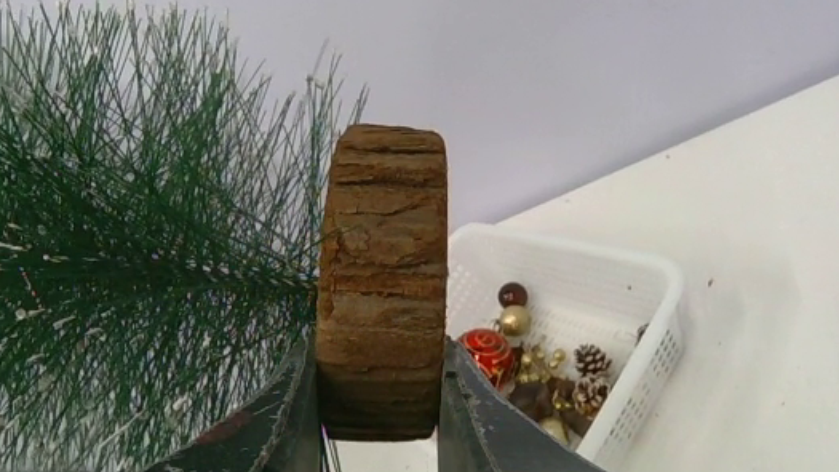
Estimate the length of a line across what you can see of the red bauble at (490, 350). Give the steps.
Real size ≈ 6.8 cm
Edges: (473, 329), (512, 377)
Size in the image = √((512 - 473)² + (377 - 329)²) = 62 px
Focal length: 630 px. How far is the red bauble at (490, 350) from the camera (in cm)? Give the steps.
Depth = focal length · real size / size in the image = 630 · 6.8 / 62 = 69.1 cm
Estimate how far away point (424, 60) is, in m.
0.766
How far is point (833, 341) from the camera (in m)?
0.526
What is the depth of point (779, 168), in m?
0.659
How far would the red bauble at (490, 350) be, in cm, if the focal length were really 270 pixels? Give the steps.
Depth = focal length · real size / size in the image = 270 · 6.8 / 62 = 29.6 cm
